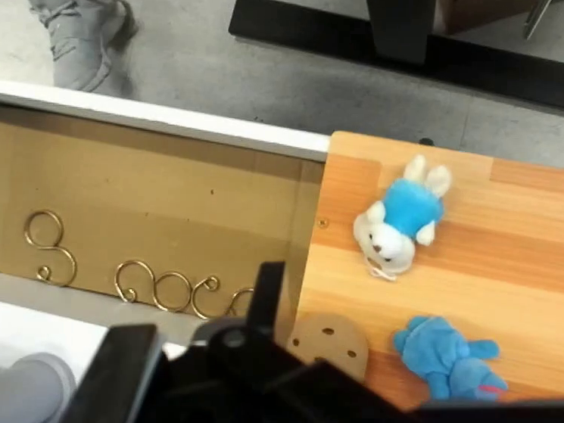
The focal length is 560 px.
Please compute the straight-line distance between the spot at pixel (247, 158) and the sink at (168, 116).
[A] 0.071 m
[B] 0.041 m
A
Which is farther from the spot the photo was taken from, the spot at pixel (419, 285) or the sink at (168, 116)?
[A] the spot at pixel (419, 285)
[B] the sink at (168, 116)
B
dist the spot at pixel (459, 27) to the spot at pixel (413, 262)?
[A] 1.397 m
[B] 0.708 m
[C] 0.359 m
[D] 0.182 m
B
What is the distance between the camera and the spot at pixel (233, 176)?
[A] 0.478 m
[B] 0.240 m
A
Could you estimate how far the spot at pixel (297, 162) is from the camera?
[A] 0.461 m
[B] 0.277 m
[C] 0.167 m
A
Tell me if the spot at pixel (247, 158) is nearer to the camera than 0.4 m.
[A] No
[B] Yes
A
Between the spot at pixel (171, 2) and the spot at pixel (459, 27), which is nearer the lens?
[A] the spot at pixel (459, 27)
[B] the spot at pixel (171, 2)
A
How far back from the lens is the spot at pixel (413, 262)?
[A] 0.353 m
[B] 0.565 m
[C] 0.221 m
[D] 0.905 m
A
